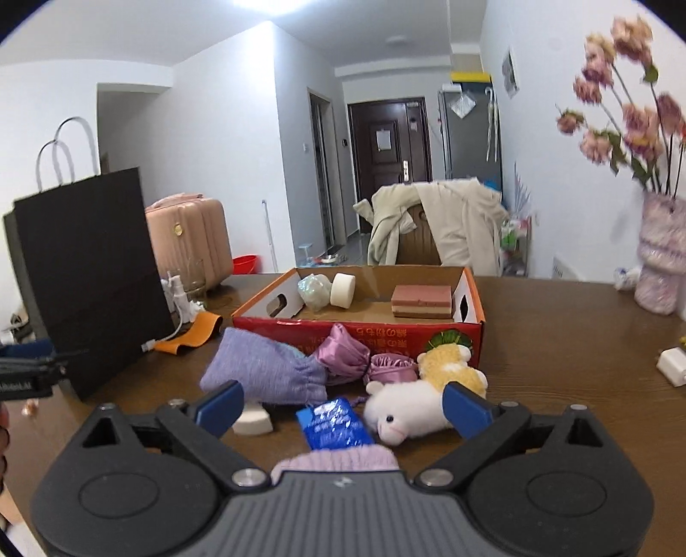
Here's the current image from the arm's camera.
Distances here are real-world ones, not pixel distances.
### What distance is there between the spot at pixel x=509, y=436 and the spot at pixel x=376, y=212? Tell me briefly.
I get 121.4 centimetres.

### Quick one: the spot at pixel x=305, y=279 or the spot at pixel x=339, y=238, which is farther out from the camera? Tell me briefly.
That would be the spot at pixel x=339, y=238.

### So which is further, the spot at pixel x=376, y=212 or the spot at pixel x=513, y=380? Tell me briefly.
The spot at pixel x=376, y=212 is more distant.

